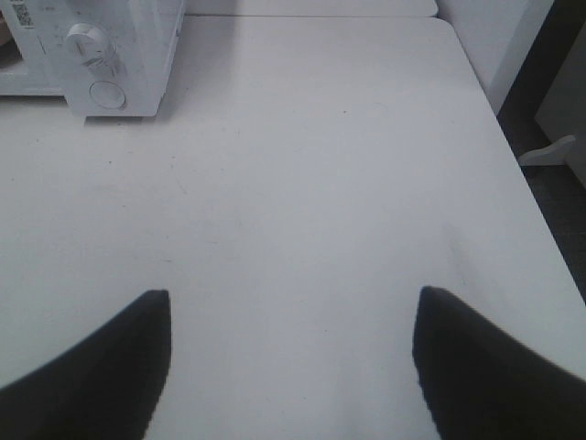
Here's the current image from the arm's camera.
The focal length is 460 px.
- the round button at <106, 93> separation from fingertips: 443 mm
